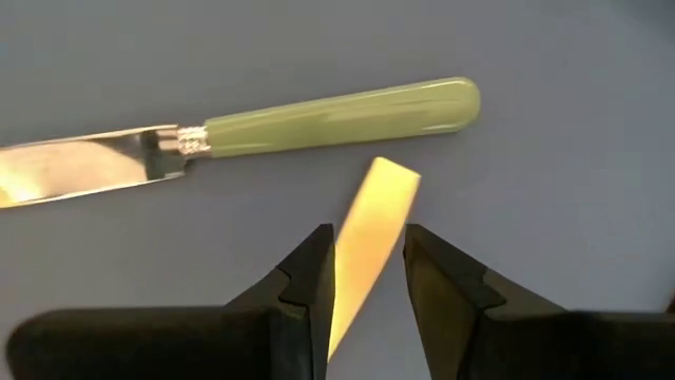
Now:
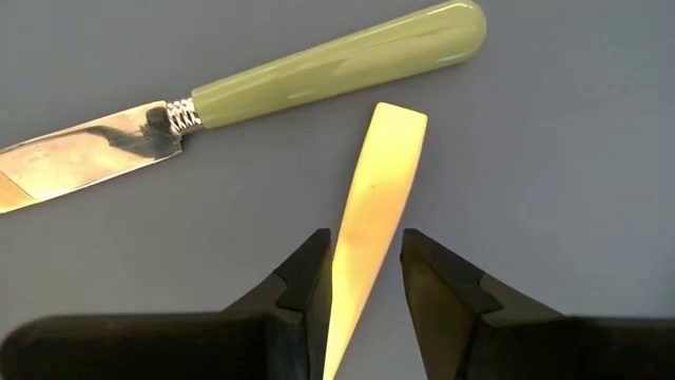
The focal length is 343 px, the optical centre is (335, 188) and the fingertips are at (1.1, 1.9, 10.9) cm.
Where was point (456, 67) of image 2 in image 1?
[449, 135]
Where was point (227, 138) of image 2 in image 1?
[229, 169]
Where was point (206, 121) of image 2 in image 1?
[214, 150]
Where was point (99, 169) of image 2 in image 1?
[98, 179]
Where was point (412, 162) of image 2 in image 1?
[403, 210]
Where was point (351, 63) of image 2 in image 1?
[357, 118]
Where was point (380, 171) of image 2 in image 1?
[373, 212]
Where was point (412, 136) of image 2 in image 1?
[405, 189]
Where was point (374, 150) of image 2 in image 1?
[369, 195]
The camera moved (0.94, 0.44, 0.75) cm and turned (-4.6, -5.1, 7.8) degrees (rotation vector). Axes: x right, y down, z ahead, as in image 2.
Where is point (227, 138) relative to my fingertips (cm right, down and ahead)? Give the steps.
Same point in image 1: (229, 169)
Lens distortion: small
With the camera's turn undone = (229, 169) rotated by (4.6, 5.1, -7.8) degrees = (258, 154)
Shift in x = 258 − 227 = 31 px
Pixels from centre = 258 − 335 = -77 px
Depth = (focal length × move right − pixels from centre × move ahead) ÷ shift = (343 × 0.94 − (-77) × 0.75) ÷ 31 = (322.42 − (-57.75)) ÷ 31 = 380.17 ÷ 31 = 12.3 cm
Right of the camera = (x − centre x) × depth ÷ focal length = (227 − 335) × 12.3 ÷ 343 = -3.9 cm
Down from the camera = (y − centre y) × depth ÷ focal length = (138 − 188) × 12.3 ÷ 343 = -1.8 cm
Offset = (right, down, depth) − fingertips = (-3.9, -1.8, 12.3) − (1.1, 1.9, 10.9) = (-5.0, -3.7, 1.4) cm
Between the fingers? no
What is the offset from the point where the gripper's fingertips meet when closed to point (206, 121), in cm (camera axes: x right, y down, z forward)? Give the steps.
Same point in image 1: (214, 150)
Lens distortion: small
With the camera's turn undone = (214, 150) rotated by (4.6, 5.1, -7.8) degrees = (240, 138)
Shift in x = 240 − 206 = 34 px
Pixels from centre = 240 − 335 = -95 px
Depth = (focal length × move right − pixels from centre × move ahead) ÷ shift = (343 × 0.94 − (-95) × 0.75) ÷ 34 = (322.42 − (-71.25)) ÷ 34 = 393.67 ÷ 34 = 11.6 cm
Right of the camera = (x − centre x) × depth ÷ focal length = (206 − 335) × 11.6 ÷ 343 = -4.4 cm
Down from the camera = (y − centre y) × depth ÷ focal length = (121 − 188) × 11.6 ÷ 343 = -2.3 cm
Offset = (right, down, depth) − fingertips = (-4.4, -2.3, 11.6) − (1.1, 1.9, 10.9) = (-5.5, -4.2, 0.7) cm
Between the fingers? no
